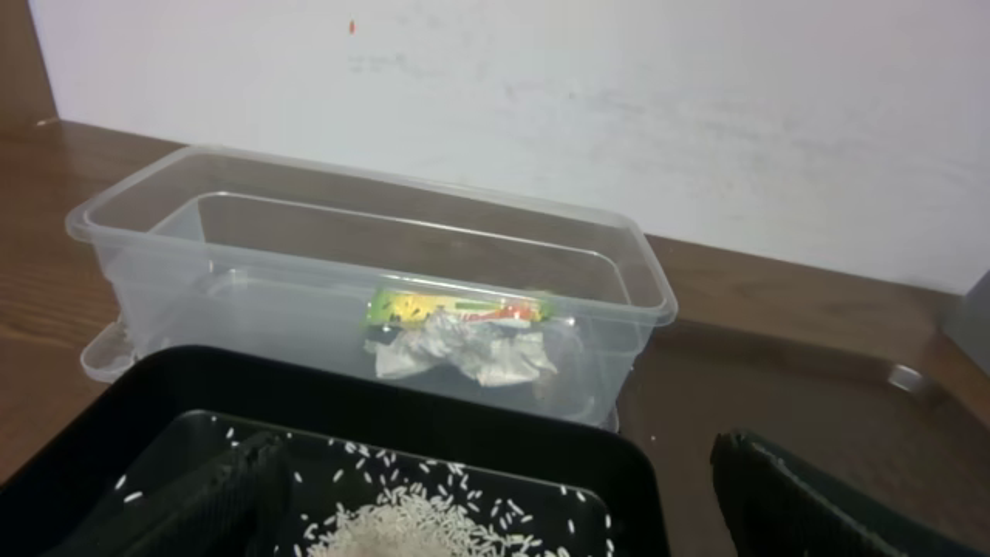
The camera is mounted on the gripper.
the crumpled tissue @ (463, 355) separation from fingertips:
195 mm
